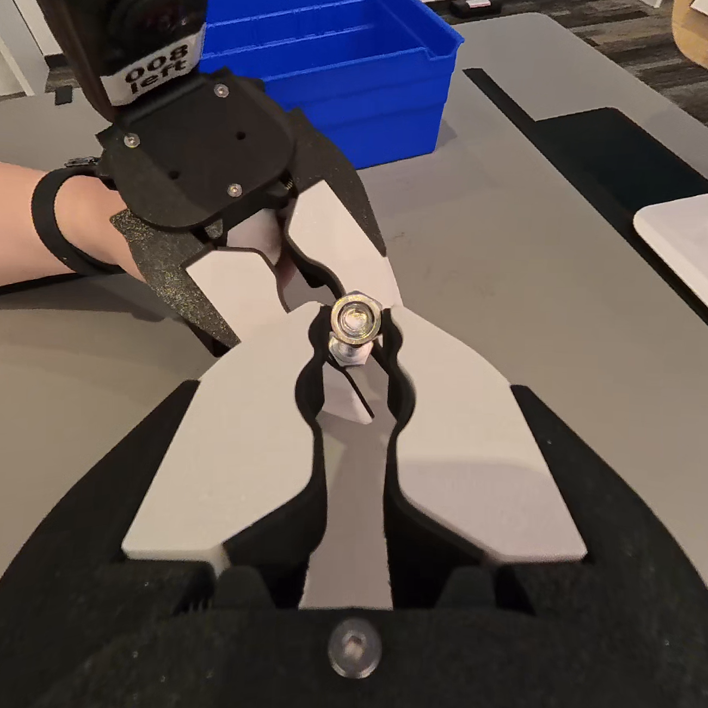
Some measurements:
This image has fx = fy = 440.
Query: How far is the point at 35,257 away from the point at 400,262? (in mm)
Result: 253 millimetres.
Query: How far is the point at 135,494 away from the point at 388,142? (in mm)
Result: 412 millimetres.
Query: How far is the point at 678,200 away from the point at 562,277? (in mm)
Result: 146 millimetres.
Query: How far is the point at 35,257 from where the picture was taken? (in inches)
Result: 11.2 inches.
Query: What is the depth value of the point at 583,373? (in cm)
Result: 28.8 centimetres.
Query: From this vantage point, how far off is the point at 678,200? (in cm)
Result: 37.4 centimetres.
